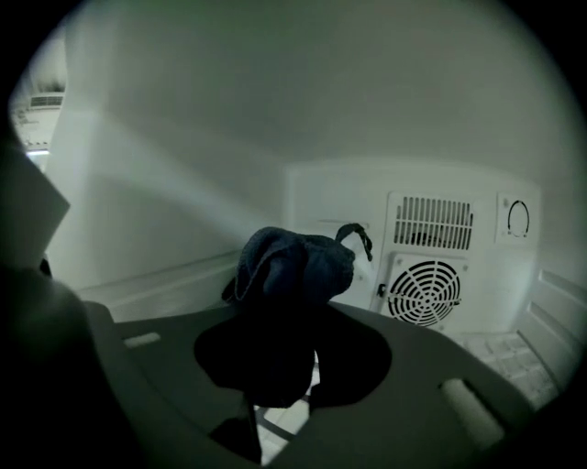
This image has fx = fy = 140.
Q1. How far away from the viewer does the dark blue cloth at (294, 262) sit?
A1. around 8.7cm

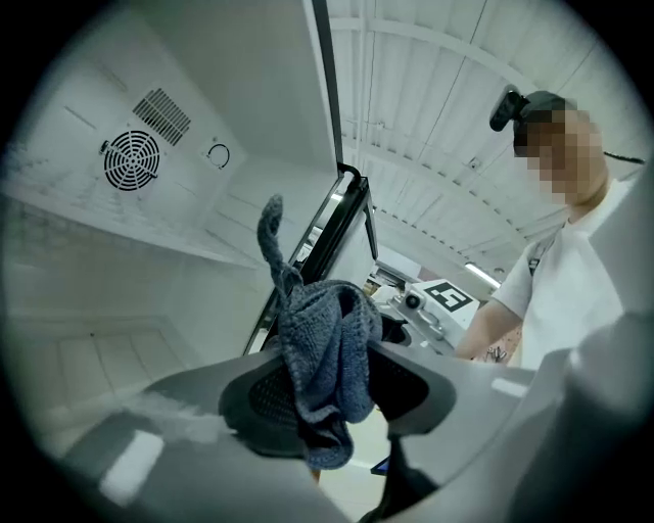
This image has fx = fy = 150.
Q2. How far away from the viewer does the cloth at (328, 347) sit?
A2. around 9.1cm

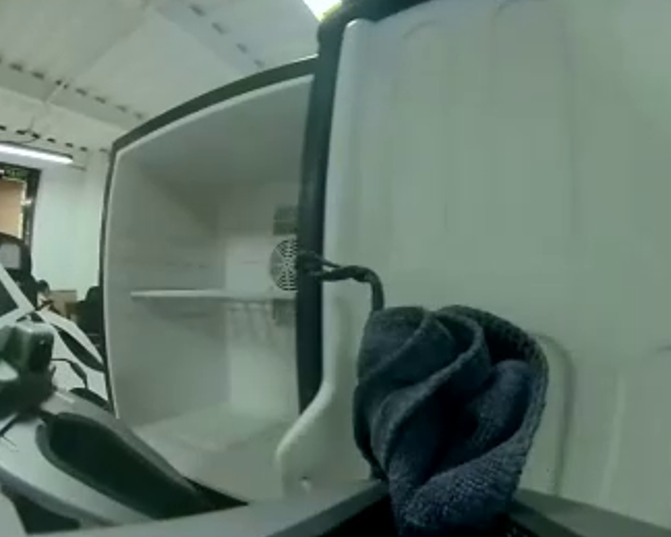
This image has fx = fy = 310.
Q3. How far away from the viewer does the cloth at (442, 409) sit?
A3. around 7.9cm

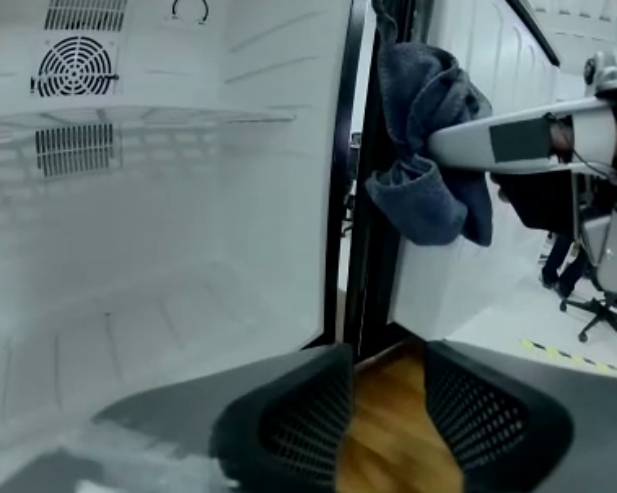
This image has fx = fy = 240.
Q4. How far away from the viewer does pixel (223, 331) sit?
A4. around 26.3cm

